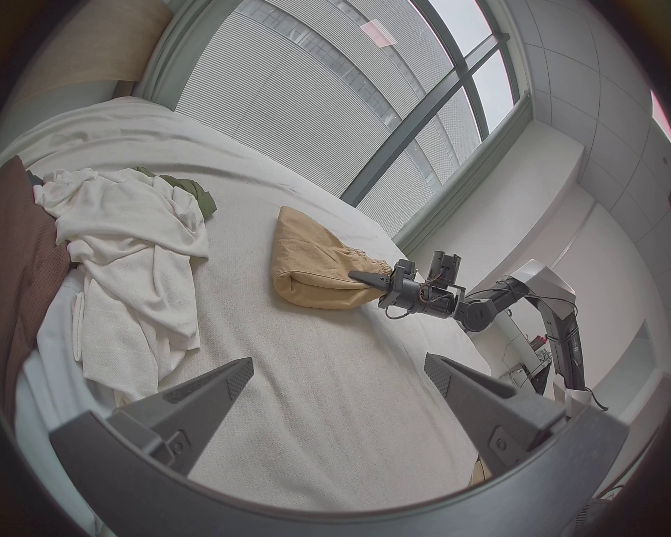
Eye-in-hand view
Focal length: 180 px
Question: Depth reading at the spot at column 248, row 345?
Answer: Around 17.6 centimetres

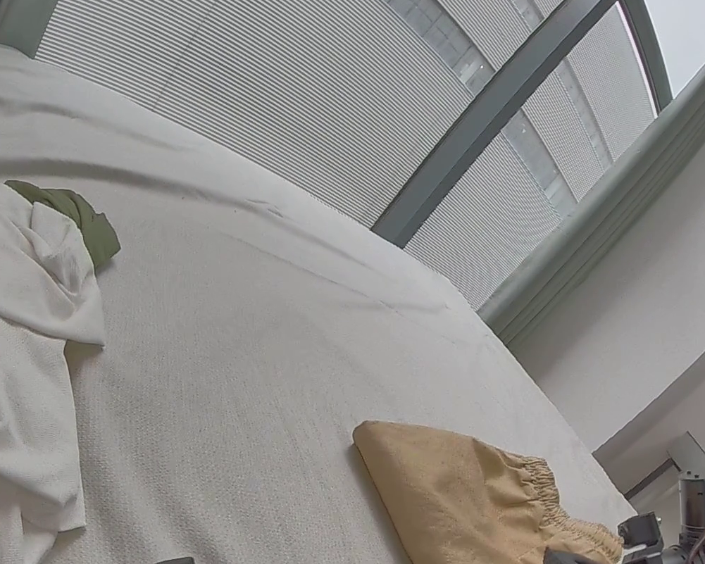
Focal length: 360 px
Question: Depth reading at the spot at column 410, row 72?
Answer: Around 125.4 centimetres

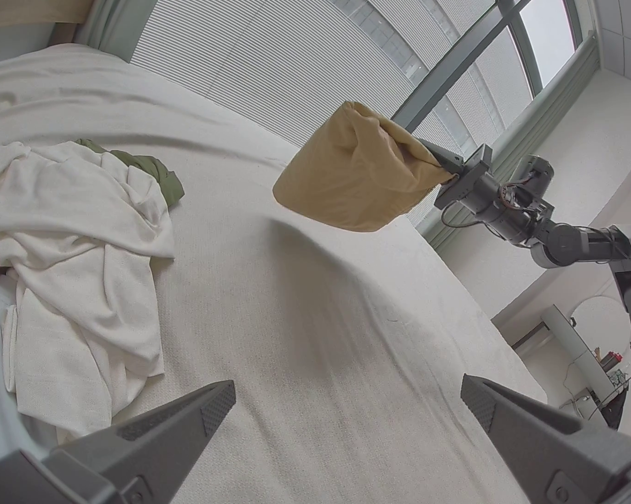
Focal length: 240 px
Question: Depth reading at the spot at column 273, row 137?
Answer: Around 96.5 centimetres

